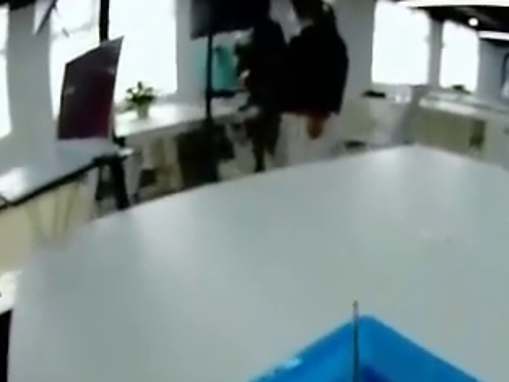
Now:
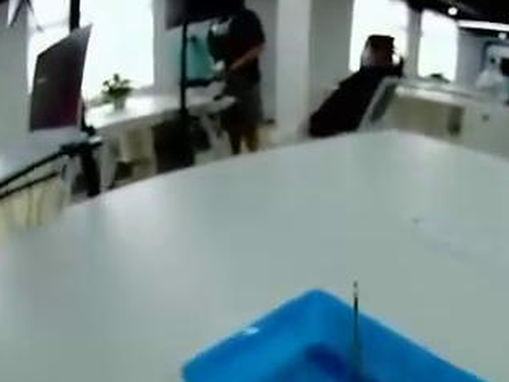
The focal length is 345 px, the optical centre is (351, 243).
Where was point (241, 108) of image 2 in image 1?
[265, 118]
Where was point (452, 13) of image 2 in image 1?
[473, 24]
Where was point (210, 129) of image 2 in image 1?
[234, 138]
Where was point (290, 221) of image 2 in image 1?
[327, 242]
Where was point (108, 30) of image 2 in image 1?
[133, 38]
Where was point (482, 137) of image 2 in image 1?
[504, 152]
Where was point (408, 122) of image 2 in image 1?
[431, 137]
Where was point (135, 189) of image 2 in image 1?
[164, 203]
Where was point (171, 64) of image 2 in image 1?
[196, 73]
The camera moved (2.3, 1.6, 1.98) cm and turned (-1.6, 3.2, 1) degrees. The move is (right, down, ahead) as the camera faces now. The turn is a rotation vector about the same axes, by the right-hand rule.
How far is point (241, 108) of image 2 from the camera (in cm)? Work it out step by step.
In image 1: (265, 118)
Lens distortion: too large to triangulate
Depth by eye: about 214.1 cm
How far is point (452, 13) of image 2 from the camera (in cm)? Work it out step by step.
In image 1: (473, 24)
Lens distortion: too large to triangulate
Depth by eye: about 461.6 cm
